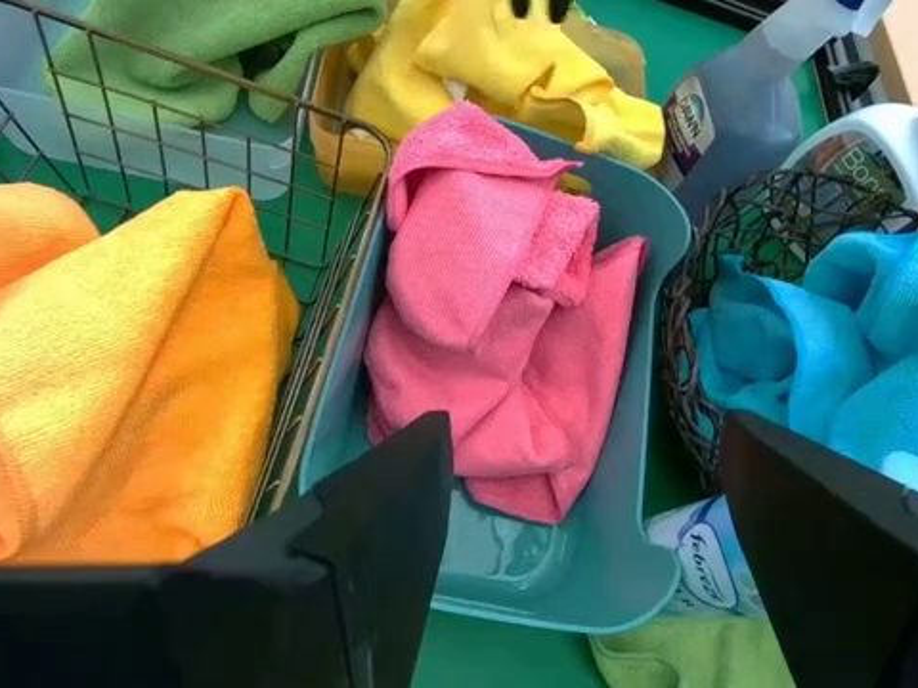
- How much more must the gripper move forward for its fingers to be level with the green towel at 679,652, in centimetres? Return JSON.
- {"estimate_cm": 21.3}
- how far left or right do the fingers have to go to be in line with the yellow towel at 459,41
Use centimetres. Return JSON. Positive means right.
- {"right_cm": -5.7}
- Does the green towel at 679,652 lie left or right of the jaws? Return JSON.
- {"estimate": "right"}
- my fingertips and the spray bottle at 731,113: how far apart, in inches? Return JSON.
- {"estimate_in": 16.4}
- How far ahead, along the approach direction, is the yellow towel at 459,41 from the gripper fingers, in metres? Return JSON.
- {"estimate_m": 0.373}
